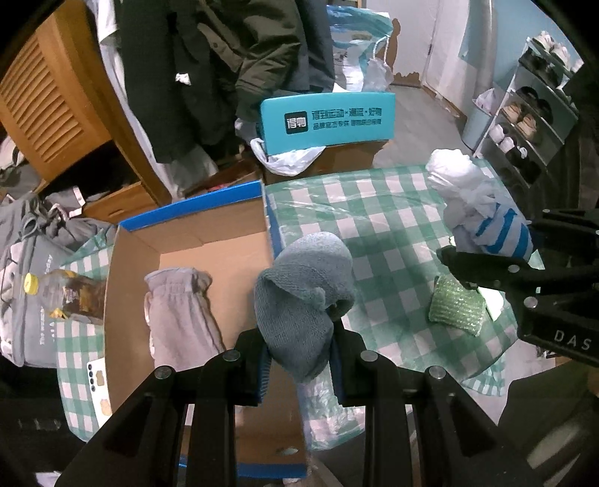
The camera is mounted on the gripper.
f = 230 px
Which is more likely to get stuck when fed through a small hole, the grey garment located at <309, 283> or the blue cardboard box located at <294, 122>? the blue cardboard box
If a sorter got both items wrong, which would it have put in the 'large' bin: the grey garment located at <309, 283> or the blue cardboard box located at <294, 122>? the grey garment
